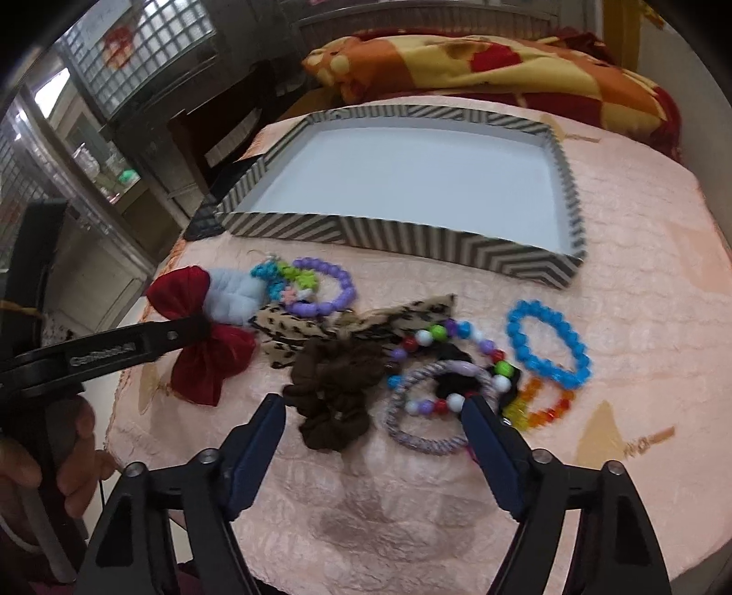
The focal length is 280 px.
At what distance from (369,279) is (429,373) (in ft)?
0.296

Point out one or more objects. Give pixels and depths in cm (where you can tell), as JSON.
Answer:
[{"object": "striped tray", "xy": [412, 238], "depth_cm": 18.7}, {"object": "leopard-print bow", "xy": [412, 316], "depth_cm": 16.4}, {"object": "purple bead bracelet", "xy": [342, 278]}, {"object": "brown scrunchie", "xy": [334, 394], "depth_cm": 15.2}, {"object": "patterned blanket", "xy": [481, 60]}, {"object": "purple braided hair tie", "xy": [426, 435]}]

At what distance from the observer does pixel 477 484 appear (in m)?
0.134

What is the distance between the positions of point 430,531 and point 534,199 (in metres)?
0.276

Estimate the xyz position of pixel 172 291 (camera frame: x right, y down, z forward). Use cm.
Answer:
(-14.8, -2.5, 17.5)

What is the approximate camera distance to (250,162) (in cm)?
33.2

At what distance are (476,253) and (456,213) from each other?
6.2 centimetres

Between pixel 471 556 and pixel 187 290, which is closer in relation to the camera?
pixel 471 556

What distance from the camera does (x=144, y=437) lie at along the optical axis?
0.610 feet

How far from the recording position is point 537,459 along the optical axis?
6.6 centimetres

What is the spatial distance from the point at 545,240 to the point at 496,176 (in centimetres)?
9.1

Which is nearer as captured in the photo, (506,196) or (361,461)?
(361,461)

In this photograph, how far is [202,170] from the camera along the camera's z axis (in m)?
0.390

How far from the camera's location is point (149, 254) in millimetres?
1547

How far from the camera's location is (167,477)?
5.9 cm

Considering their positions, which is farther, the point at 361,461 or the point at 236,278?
the point at 236,278

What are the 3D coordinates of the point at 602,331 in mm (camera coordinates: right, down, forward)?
(170, 5, 153)

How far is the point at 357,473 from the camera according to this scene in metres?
0.151
